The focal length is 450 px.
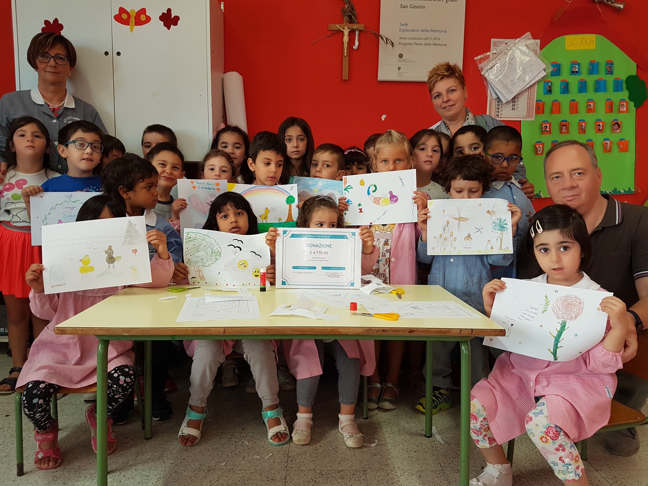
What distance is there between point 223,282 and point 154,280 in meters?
0.30

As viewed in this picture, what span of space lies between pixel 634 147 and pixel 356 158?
275 centimetres

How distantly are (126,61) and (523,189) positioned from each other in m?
2.87

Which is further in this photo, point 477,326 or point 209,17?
point 209,17

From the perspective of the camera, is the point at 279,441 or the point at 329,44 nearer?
the point at 279,441

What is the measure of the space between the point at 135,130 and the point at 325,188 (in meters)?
1.70

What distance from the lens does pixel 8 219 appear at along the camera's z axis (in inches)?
104

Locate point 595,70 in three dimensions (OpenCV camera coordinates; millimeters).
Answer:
(2361, -1501, 3879)

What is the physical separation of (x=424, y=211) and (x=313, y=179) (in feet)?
2.36

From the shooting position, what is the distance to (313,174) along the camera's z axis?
9.18ft

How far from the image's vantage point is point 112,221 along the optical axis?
182 centimetres

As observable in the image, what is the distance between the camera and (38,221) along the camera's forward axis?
2250 millimetres

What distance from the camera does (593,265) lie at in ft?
6.56

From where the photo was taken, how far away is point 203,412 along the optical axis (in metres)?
2.09

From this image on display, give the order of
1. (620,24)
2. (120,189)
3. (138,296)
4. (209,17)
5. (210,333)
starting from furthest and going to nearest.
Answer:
1. (620,24)
2. (209,17)
3. (120,189)
4. (138,296)
5. (210,333)

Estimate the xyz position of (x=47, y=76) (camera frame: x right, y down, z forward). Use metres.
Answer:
(-1.86, -1.12, 2.99)

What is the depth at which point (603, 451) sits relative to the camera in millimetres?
2031

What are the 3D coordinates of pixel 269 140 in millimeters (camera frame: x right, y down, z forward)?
(-321, -606, 2625)

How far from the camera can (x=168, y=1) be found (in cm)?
321

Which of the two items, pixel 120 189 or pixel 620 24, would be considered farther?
pixel 620 24

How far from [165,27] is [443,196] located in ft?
7.70

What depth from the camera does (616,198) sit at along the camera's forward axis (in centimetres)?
416

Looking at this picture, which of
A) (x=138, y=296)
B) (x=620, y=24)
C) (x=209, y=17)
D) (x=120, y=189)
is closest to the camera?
(x=138, y=296)
